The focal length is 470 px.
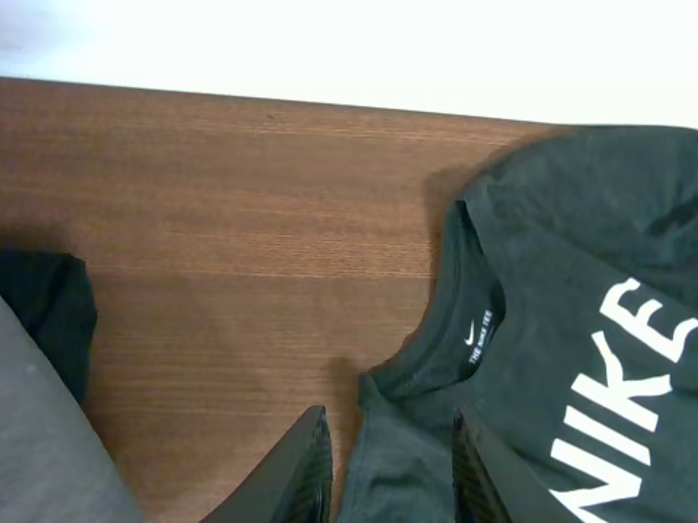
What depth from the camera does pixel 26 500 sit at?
253 millimetres

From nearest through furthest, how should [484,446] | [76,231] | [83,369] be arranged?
[484,446] < [83,369] < [76,231]

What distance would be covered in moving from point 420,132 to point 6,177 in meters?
0.316

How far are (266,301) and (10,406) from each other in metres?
0.160

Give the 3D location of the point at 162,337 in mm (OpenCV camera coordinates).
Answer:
(-134, 55, 355)

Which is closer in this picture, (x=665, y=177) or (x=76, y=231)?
(x=76, y=231)

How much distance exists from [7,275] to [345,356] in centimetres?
22.3

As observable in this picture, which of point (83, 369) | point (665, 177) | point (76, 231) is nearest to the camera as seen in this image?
point (83, 369)

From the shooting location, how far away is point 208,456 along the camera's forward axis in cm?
34.3

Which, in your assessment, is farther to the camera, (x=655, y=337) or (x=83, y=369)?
(x=655, y=337)

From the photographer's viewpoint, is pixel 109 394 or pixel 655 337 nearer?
pixel 109 394

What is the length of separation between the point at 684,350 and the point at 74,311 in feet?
1.558

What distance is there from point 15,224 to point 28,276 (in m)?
0.073

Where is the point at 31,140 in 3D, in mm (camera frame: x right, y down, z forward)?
(-234, -90, 373)

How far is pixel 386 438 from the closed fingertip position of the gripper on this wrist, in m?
0.277

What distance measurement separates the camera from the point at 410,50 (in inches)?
13.08

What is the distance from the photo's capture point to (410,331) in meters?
0.372

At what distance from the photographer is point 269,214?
379mm

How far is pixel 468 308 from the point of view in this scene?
14.86 inches

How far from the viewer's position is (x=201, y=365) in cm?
35.4

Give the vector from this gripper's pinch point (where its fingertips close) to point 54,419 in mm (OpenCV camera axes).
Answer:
(-166, 51, 174)

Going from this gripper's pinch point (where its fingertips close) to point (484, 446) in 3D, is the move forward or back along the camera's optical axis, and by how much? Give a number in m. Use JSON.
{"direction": "back", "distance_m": 0.023}

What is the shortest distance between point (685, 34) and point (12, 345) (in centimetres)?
46.5

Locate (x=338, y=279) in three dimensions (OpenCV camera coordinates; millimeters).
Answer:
(-7, 14, 374)

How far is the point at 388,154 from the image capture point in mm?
398

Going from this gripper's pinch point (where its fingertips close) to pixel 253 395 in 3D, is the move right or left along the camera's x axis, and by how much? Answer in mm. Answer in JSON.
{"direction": "left", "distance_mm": 77}

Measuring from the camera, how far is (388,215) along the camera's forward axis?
388 mm
